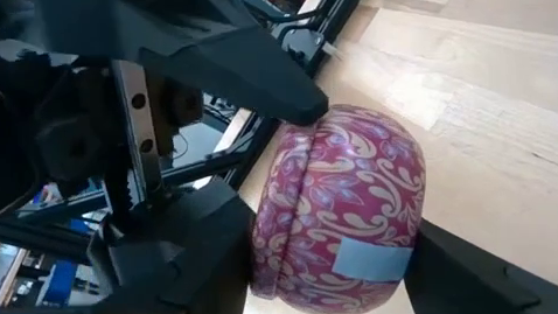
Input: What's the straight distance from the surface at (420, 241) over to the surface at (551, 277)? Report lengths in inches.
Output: 6 inches
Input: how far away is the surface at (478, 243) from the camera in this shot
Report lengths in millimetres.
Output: 224 millimetres
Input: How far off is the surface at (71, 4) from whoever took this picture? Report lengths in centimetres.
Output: 11 centimetres
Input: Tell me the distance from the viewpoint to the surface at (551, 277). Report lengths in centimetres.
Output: 18 centimetres
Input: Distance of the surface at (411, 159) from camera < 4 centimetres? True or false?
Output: false
